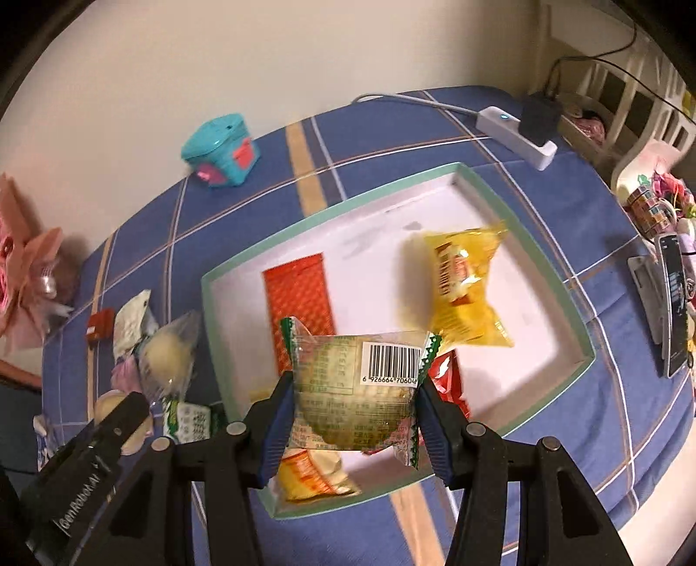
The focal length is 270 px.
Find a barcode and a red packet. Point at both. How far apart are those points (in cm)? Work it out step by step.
Barcode: pixel (387, 364), depth ≈ 10.7 cm
Red packet: pixel (296, 285), depth ≈ 23.7 cm
Difference across the image ≈ 7.8 cm
Depth difference = 23.7 - 10.7 = 13.0 cm
Distance = √(difference across the image² + depth difference²) = √(7.8² + 13.0²) = 15.2 cm
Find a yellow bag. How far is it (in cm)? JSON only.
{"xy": [462, 315], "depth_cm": 17.0}
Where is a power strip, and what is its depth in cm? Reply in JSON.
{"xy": [499, 124], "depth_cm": 25.7}
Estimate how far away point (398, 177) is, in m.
0.272
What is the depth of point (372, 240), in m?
0.249
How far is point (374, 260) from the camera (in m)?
0.241
